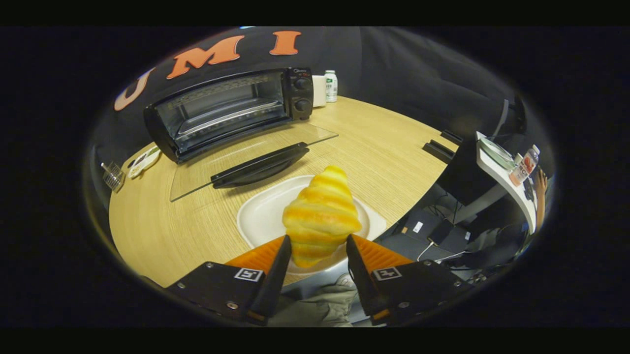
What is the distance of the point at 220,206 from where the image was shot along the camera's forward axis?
0.638 ft

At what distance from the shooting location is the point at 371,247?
11.2 cm

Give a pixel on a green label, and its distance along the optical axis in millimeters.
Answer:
[331, 86], 524 millimeters

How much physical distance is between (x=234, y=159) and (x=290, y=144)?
0.11m

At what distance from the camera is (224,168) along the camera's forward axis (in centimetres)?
24.7

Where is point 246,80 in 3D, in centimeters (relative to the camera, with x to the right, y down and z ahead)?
(-16.7, -27.2, 27.0)

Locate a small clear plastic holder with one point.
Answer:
(113, 176)

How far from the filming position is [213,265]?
0.07m

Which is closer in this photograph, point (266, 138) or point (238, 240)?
point (238, 240)

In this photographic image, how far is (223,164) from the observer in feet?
0.83

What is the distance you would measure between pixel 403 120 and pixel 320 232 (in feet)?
1.68

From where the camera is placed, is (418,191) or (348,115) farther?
(348,115)

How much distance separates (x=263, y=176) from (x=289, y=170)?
4.6cm

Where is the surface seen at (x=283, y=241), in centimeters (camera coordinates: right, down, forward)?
(-3.1, 5.8, 12.9)

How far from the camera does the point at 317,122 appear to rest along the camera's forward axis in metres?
0.38

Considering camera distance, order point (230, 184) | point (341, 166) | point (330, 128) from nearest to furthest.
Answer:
1. point (230, 184)
2. point (341, 166)
3. point (330, 128)

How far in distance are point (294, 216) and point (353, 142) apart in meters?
0.24

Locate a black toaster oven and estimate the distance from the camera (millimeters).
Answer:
(231, 110), 296 millimeters

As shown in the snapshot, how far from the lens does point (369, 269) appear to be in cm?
8.1

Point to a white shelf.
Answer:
[497, 172]

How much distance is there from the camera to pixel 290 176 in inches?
9.45
